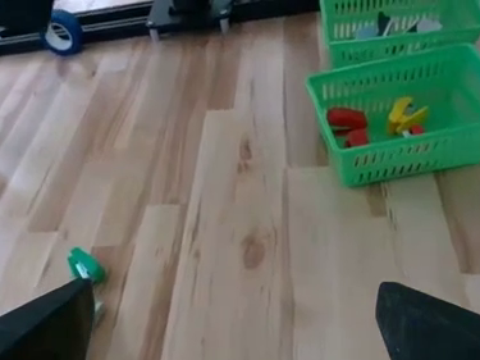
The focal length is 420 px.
Operator: How far is the green slatted basket at (446, 76) from the end effector fingertips? Measure in m.
Robot: 0.411 m away.
